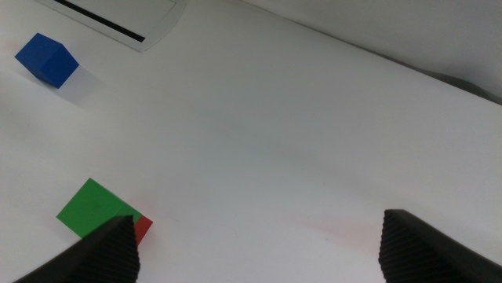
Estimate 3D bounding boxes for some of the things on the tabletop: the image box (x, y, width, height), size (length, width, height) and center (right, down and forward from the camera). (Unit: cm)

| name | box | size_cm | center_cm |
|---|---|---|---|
| blue cube | [15, 33, 64, 55] | [5.3, 5.1, 5.2] | [-28.9, -11.1, 51.3] |

